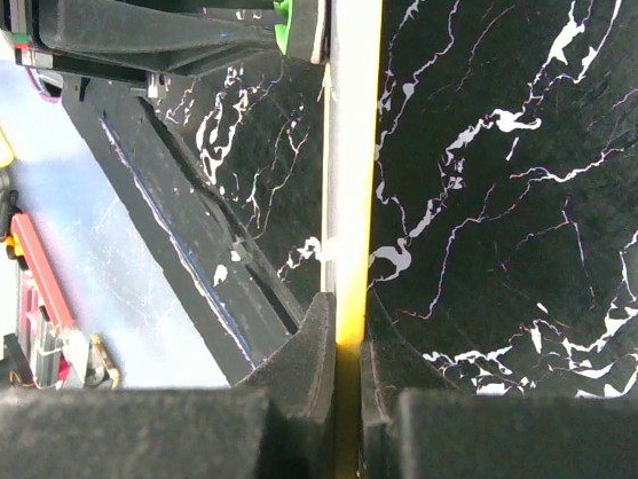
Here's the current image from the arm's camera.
Query: Which one's nearer, the spot at pixel (431,21) or the spot at pixel (247,105)?
Result: the spot at pixel (431,21)
Query: Does the spot at pixel (301,369) or the spot at pixel (286,37) sit farther from the camera?
Result: the spot at pixel (286,37)
Query: Is the distance from the camera to the spot at pixel (286,116) greater than the distance to the spot at pixel (446,133)? (yes/no)
Result: yes
Query: Report the depth value at the spot at pixel (398,31).
Result: 9.7 inches
